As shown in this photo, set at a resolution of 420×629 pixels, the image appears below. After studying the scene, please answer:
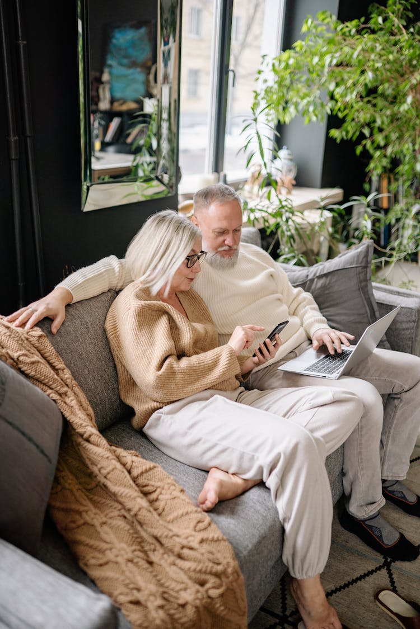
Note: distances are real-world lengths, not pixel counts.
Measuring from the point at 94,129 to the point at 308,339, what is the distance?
1197mm

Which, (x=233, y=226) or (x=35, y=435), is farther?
(x=233, y=226)

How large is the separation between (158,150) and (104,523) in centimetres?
180

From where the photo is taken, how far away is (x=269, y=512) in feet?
4.53

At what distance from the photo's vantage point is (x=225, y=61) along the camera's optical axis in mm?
3459

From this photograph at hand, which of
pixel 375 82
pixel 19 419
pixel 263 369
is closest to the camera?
pixel 19 419

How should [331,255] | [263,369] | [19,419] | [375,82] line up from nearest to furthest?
[19,419]
[263,369]
[375,82]
[331,255]

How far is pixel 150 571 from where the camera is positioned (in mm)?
1108

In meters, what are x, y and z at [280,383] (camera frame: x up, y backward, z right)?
(-0.24, -1.88, 0.25)

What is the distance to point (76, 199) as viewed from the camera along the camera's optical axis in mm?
2150

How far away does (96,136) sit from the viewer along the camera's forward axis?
2.14 metres

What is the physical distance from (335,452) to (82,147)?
4.74ft

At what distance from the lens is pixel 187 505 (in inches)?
50.5

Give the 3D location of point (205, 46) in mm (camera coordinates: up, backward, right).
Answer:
(1708, -3400, -30)

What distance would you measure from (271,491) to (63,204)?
53.3 inches

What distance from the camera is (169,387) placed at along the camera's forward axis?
60.9 inches

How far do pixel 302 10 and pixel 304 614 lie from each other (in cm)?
414

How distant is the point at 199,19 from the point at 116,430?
273cm

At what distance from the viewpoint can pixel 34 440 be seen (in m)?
1.16

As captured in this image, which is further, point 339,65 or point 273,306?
point 339,65

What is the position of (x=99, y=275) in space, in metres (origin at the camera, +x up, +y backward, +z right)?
(0.13, -1.76, -0.37)

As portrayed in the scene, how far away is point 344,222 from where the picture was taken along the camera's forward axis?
13.1 ft
